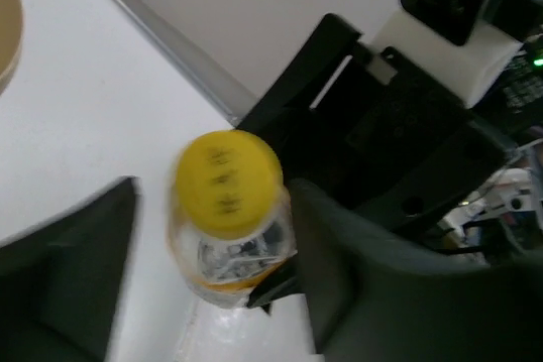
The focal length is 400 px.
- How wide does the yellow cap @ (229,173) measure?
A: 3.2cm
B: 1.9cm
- A
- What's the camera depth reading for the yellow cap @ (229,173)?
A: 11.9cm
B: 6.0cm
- A
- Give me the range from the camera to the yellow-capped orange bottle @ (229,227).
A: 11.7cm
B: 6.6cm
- A
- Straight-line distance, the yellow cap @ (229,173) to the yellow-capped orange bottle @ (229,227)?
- 1.6cm
